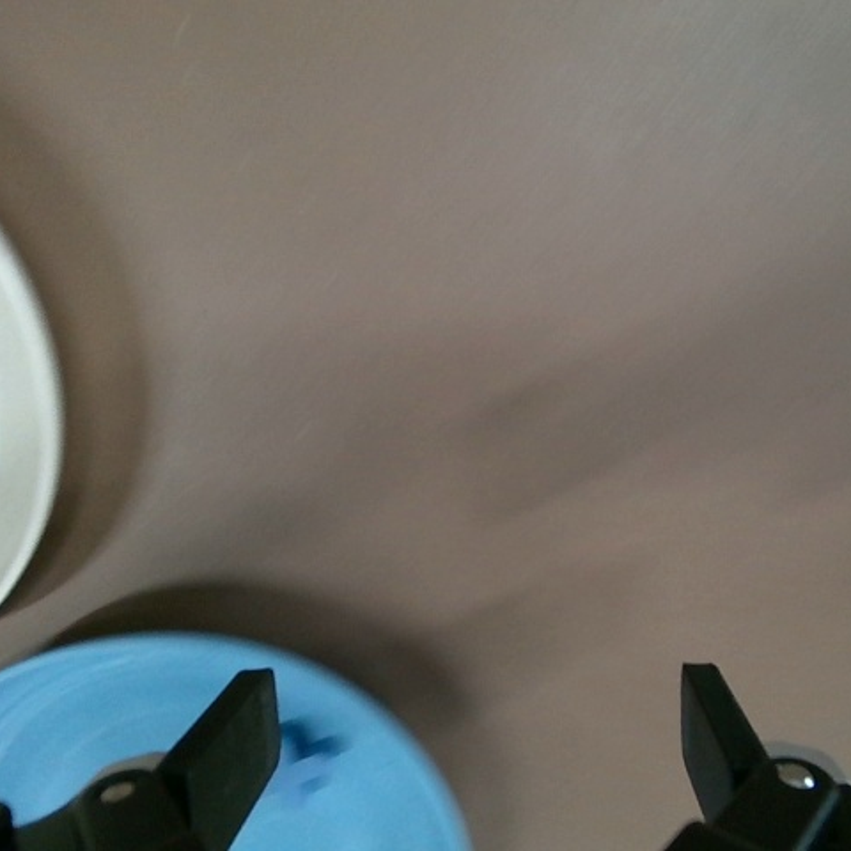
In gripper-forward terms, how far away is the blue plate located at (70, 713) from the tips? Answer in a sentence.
Looking down the gripper's axis, the fingertips are behind the blue plate located at (70, 713) by 7 cm.

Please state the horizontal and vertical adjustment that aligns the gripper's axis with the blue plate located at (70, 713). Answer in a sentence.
In its own frame, the gripper should go toward the blue plate located at (70, 713) by 14 cm left and 5 cm down.

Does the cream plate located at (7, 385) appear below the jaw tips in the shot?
No.

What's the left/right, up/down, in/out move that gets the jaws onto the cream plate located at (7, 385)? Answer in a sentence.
My fingers reach the cream plate located at (7, 385) once I move 15 cm left, 7 cm up and 5 cm forward.

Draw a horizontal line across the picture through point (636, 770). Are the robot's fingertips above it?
Yes.

